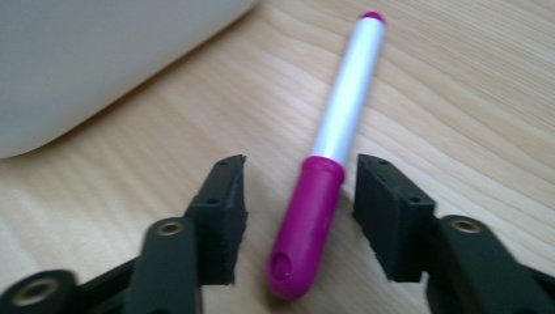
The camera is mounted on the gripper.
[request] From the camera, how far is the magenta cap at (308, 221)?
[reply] Somewhere near 8.6 cm.
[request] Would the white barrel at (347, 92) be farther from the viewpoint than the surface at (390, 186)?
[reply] yes
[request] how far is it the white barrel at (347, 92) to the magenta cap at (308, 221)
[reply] It's about 6.2 cm.
